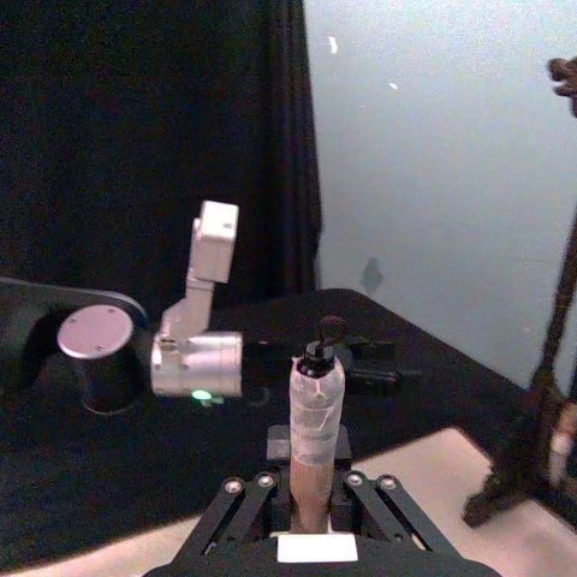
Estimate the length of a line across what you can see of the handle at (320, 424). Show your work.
True size ≈ 1.3 cm
Edges: (290, 424), (339, 424)
Size in pixels = 339 - 290 = 49 px
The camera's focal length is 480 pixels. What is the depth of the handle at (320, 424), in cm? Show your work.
Distance = focal length · true size / size in pixels = 480 · 1.3 / 49 = 12.7 cm
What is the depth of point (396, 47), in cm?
71.1
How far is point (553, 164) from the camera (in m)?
0.515
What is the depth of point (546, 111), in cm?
51.1
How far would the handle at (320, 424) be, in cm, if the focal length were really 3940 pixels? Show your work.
Distance = focal length · true size / size in pixels = 3940 · 1.3 / 49 = 104.5 cm
